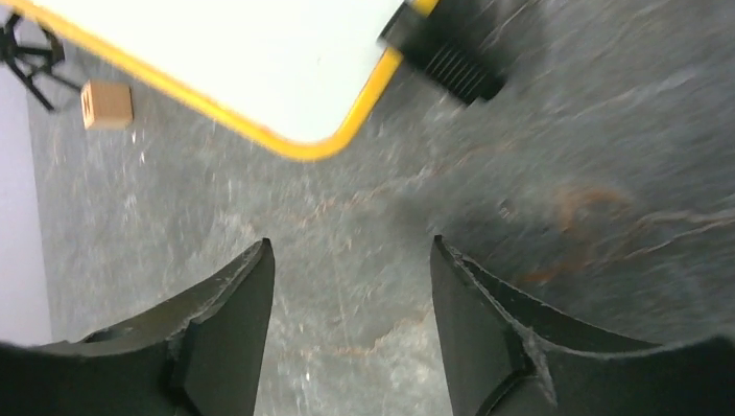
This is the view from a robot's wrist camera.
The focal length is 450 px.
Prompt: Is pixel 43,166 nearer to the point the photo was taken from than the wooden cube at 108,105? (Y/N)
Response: N

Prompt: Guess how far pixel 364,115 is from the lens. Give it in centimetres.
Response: About 14.5 centimetres

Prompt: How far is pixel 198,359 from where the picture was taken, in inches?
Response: About 3.0 inches

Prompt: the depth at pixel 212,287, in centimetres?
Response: About 10.0 centimetres

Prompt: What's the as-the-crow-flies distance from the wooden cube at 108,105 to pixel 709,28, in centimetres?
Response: About 37.5 centimetres

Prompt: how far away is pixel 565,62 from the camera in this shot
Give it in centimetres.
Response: About 12.0 centimetres

